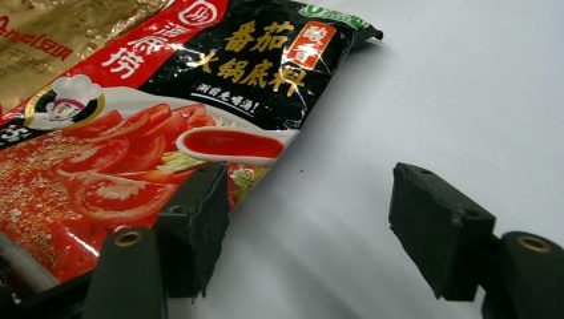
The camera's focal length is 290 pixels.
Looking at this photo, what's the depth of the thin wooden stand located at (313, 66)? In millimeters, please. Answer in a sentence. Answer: There isn't a thin wooden stand in this view.
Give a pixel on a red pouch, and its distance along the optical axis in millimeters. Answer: (166, 120), 147 millimeters
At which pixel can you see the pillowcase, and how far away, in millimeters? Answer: I can't spot any pillowcase.
